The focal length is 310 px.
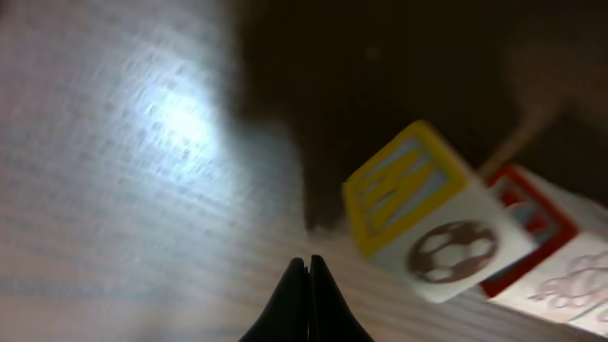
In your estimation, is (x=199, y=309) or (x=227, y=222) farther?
(x=199, y=309)

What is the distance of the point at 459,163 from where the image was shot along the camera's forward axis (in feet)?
0.228

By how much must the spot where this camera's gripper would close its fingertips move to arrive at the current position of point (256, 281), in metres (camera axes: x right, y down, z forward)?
(-0.017, 0.008, 0.023)

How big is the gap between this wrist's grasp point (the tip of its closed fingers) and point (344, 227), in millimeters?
24

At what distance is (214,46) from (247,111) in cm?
1.7

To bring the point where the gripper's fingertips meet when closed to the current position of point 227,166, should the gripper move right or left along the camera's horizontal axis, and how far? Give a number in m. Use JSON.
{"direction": "left", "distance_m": 0.021}

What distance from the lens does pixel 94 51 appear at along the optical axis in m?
0.070

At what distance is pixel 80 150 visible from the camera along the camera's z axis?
0.084 m

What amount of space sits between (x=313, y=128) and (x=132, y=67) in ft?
0.153

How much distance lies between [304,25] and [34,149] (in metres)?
0.079

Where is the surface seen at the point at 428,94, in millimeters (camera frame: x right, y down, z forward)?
(34, -20, 81)

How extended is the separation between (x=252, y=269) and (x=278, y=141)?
0.178 feet

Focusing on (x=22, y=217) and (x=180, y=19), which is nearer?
(x=180, y=19)

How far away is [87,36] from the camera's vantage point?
68mm

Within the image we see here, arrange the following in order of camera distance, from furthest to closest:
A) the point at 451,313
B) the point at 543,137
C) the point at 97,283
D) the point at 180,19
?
1. the point at 451,313
2. the point at 97,283
3. the point at 543,137
4. the point at 180,19

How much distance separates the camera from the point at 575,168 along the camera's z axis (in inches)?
3.81

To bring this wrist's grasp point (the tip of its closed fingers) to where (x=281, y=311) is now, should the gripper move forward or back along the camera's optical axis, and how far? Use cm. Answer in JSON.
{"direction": "back", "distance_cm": 3.2}

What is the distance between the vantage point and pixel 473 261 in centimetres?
7.2

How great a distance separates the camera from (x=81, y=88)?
0.075 meters

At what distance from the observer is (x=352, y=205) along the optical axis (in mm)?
85

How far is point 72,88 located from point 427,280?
0.099 metres

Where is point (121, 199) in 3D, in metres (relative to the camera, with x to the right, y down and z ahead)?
(-0.055, 0.009, 0.093)

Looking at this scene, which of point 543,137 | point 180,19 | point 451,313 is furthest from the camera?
point 451,313

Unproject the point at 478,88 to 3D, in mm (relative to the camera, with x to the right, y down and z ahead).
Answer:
(47, -21, 81)

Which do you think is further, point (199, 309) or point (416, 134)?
point (199, 309)

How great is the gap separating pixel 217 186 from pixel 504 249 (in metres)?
0.077

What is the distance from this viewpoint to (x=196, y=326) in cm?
13.3
